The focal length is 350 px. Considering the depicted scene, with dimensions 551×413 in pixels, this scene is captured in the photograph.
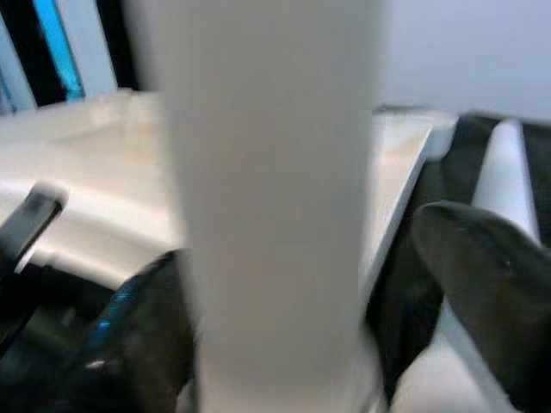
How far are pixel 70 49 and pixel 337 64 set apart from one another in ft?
3.55

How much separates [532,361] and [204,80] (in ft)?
0.24

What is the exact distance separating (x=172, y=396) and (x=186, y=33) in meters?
0.07

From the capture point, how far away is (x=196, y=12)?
0.05 meters

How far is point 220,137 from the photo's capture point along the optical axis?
0.197 feet

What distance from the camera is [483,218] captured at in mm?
82

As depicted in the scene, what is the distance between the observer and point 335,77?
0.182 feet

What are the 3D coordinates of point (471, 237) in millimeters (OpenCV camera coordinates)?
(42, 7, 74)

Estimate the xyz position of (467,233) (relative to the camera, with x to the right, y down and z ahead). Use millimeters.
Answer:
(42, 7, 76)

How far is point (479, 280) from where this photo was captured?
6.9cm

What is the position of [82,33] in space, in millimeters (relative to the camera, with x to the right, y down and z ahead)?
(-492, -429, 879)

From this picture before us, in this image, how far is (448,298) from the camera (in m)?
0.08

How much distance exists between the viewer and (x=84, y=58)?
898 mm

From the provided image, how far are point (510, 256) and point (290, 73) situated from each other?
0.05 m

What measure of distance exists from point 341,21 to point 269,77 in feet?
0.04

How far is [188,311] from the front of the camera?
72mm

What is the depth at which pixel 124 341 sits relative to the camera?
0.06 metres
